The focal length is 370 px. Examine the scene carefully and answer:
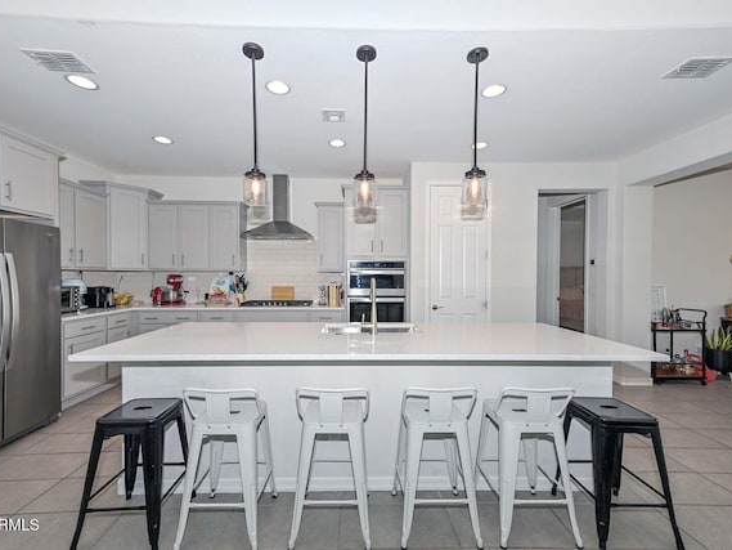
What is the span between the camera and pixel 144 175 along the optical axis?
4.92 meters

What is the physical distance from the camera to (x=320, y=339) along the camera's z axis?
2.24m

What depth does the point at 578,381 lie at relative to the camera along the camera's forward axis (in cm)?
225

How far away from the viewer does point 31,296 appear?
288cm

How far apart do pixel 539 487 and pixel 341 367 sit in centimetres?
142

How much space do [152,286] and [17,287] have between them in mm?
2248

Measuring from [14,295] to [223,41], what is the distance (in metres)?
2.42

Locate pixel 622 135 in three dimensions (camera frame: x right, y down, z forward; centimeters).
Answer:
(238, -129, 352)

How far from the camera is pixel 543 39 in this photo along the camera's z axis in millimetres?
2030

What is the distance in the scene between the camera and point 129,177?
494 cm

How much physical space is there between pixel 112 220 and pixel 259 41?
3.46 meters

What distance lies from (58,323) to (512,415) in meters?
3.65

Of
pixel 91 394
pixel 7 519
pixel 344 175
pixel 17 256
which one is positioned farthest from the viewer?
pixel 344 175

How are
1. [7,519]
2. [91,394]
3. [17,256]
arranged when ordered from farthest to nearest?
[91,394], [17,256], [7,519]

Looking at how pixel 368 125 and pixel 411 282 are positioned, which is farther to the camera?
pixel 411 282

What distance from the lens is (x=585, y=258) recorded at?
4.81 meters

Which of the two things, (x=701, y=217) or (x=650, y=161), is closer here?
(x=650, y=161)

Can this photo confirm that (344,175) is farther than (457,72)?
Yes

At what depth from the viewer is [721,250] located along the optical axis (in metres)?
5.08

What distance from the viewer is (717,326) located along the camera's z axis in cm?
509

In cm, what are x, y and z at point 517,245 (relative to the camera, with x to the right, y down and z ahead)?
(178, -35, 441)

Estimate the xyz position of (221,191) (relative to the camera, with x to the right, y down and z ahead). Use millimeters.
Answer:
(-1973, -1144, 5045)

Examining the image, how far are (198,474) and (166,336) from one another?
85 cm
